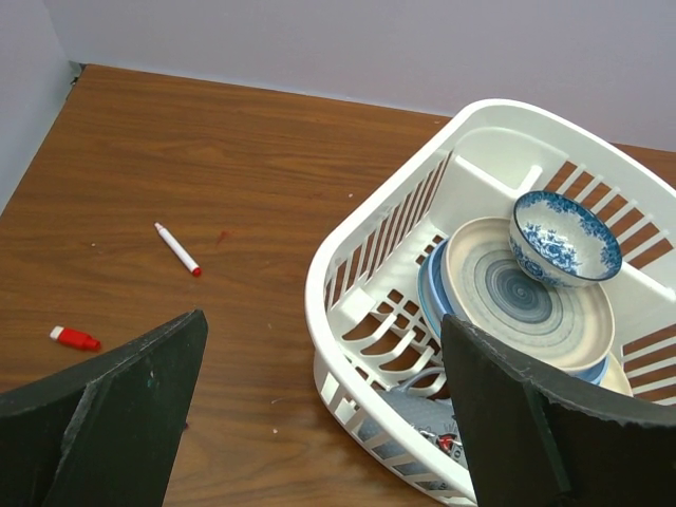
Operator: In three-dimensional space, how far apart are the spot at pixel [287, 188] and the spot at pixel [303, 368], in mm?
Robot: Around 240 mm, point to point.
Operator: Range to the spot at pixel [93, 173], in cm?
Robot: 49.4 cm or so.
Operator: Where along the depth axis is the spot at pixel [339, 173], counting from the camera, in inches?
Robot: Around 22.5 in.
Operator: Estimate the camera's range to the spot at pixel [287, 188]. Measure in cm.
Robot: 53.9 cm.
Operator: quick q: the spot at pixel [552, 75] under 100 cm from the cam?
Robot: Yes
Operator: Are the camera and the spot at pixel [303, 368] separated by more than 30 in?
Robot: No
